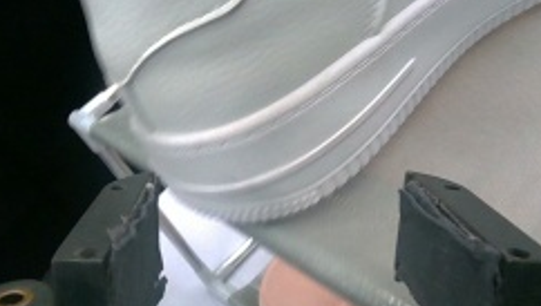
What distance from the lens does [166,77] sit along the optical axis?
0.441 ft

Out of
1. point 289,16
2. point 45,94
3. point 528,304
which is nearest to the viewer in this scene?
point 528,304

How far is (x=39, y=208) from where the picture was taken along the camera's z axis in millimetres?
1261

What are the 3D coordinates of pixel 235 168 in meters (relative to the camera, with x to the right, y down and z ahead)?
(-0.011, 0.005, 0.146)

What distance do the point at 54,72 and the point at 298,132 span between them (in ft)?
3.893

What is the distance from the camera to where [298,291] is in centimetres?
33.2

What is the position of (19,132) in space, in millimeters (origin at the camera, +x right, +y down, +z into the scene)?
(-629, -51, 1176)

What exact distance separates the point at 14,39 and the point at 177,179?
3.723ft

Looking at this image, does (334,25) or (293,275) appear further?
(293,275)

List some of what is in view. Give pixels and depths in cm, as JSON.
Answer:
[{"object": "sneaker", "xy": [302, 36], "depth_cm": 13.5}]

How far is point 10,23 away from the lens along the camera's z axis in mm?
1083

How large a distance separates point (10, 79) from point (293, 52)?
1182mm

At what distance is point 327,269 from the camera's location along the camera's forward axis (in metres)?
0.137

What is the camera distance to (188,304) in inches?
16.01

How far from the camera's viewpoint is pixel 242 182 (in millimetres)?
148

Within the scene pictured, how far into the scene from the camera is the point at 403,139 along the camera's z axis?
171mm

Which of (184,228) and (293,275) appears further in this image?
(184,228)

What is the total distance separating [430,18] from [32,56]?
117.6cm
